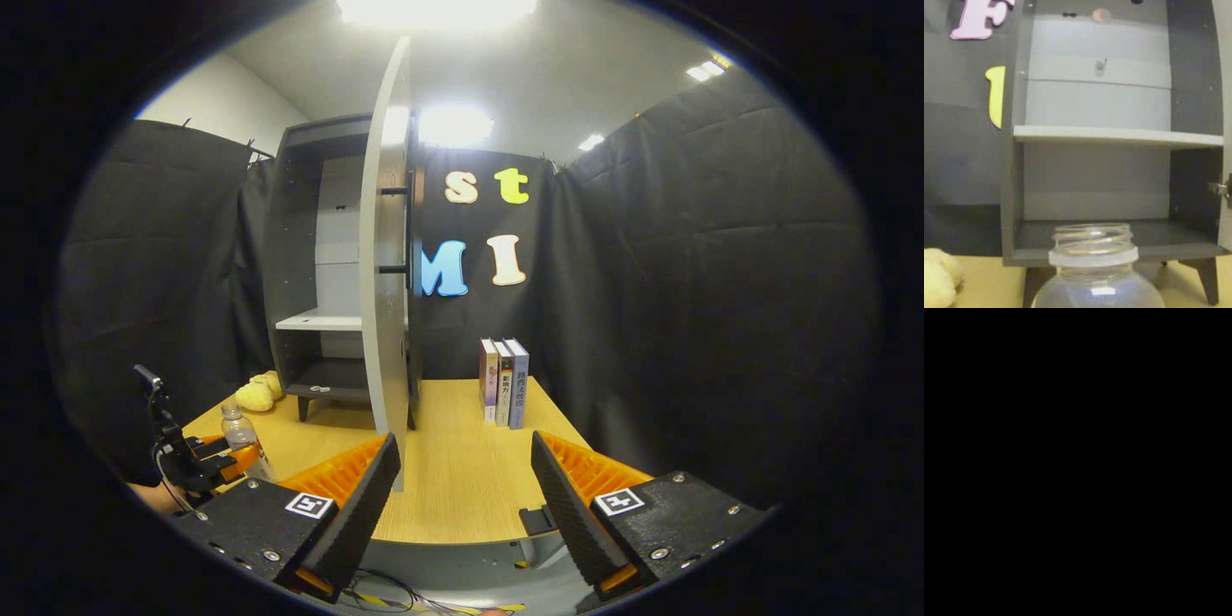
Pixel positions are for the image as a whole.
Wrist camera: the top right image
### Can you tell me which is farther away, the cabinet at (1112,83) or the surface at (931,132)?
surface at (931,132)

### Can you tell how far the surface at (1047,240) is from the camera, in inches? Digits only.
20

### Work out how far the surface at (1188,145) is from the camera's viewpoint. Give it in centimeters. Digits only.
52

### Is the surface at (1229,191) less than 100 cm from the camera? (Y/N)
Y.

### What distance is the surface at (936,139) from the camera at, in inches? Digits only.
40

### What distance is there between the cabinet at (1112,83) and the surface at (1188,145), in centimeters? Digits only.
33

